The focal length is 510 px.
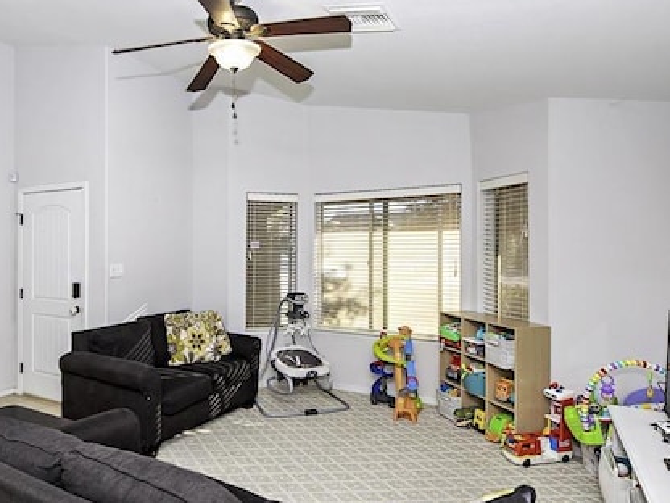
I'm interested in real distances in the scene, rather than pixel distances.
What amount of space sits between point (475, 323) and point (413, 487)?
1.80 meters

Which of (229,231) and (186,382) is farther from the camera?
(229,231)

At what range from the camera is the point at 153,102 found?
4.86 m

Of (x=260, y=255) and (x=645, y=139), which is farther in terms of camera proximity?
(x=260, y=255)

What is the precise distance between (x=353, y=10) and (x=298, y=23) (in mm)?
620

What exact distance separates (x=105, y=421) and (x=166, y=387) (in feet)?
4.99

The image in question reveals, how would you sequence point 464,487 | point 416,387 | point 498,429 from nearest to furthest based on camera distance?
point 464,487, point 498,429, point 416,387

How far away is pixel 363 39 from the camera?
353cm

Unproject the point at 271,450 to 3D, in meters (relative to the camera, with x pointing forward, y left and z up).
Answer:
(3.71, 0.48, -1.47)

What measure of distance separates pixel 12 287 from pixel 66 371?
5.50ft

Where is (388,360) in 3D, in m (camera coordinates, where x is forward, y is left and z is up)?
(4.87, -0.49, -1.02)

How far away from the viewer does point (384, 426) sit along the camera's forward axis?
440 cm

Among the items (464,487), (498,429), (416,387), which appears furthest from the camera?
(416,387)

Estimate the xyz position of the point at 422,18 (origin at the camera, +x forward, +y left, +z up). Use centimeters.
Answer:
(316, -51, 138)

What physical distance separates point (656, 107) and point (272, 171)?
11.1 feet

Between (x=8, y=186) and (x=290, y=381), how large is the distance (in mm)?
3328

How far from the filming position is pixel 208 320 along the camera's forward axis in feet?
15.5

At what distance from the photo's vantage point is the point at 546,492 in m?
3.30

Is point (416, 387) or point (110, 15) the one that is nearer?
point (110, 15)

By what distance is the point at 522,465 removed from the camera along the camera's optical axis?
368cm

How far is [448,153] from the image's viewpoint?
203 inches

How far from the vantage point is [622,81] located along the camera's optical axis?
12.9 feet

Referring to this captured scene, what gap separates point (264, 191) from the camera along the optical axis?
549cm
